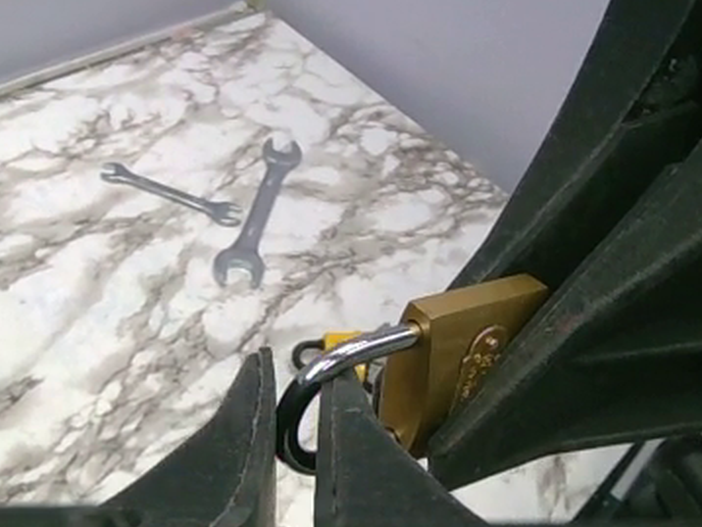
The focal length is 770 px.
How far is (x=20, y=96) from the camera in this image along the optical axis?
0.829 metres

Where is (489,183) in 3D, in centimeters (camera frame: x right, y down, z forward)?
(16.6, -9.6, 93.0)

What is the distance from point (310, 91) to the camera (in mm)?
963

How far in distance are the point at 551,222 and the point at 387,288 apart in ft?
2.014

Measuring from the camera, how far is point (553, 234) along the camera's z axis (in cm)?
16.2

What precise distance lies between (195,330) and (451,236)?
312 mm

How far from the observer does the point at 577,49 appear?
0.826 m

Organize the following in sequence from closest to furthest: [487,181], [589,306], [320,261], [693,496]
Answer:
[589,306]
[693,496]
[320,261]
[487,181]

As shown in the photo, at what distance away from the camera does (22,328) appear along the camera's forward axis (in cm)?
64.3

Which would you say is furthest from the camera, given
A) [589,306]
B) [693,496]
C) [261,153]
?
[261,153]

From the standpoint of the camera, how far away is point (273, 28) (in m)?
1.037

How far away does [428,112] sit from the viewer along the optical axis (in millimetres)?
997

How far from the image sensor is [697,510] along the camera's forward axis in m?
0.550

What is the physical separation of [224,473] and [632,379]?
11.0 cm

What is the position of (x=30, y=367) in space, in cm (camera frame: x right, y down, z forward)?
(-26.2, 8.5, 62.1)

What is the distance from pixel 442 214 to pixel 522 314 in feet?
2.365

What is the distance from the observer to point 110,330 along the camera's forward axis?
66.3 cm

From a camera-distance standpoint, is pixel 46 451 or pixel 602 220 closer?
pixel 602 220

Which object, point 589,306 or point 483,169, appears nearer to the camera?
point 589,306

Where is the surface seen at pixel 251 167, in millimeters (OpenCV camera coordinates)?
(-108, -105, 843)

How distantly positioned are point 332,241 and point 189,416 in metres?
0.253

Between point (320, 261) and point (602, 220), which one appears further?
point (320, 261)

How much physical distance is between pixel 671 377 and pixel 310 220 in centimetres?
65.2
